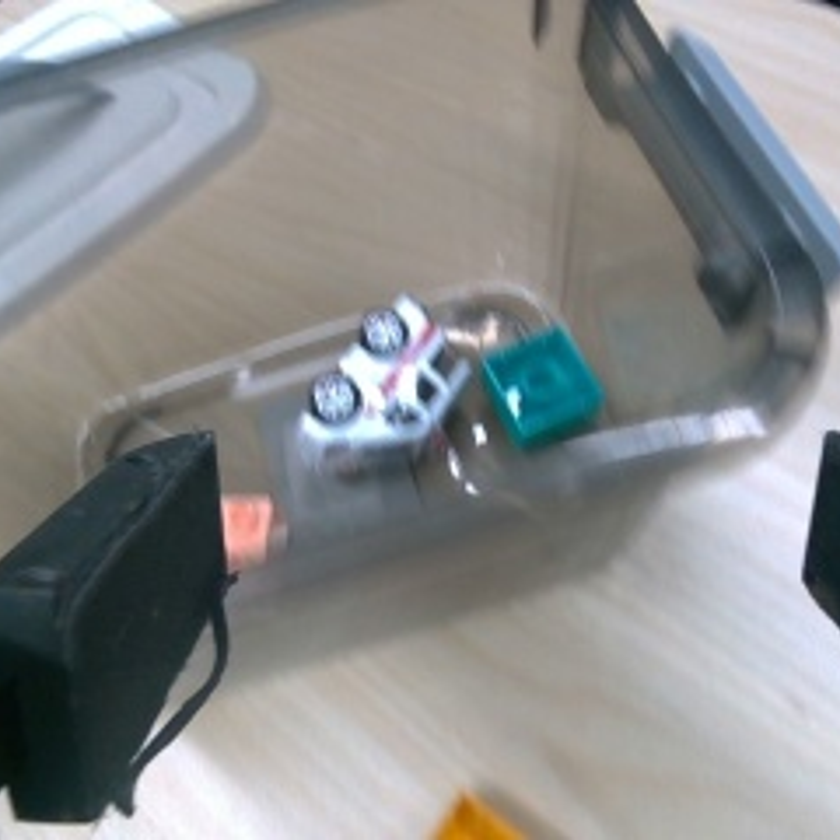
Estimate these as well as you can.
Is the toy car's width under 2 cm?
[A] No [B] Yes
A
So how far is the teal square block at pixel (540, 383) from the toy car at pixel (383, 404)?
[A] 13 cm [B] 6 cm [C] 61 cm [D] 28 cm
B
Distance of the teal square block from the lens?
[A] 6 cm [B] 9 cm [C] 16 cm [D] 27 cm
D
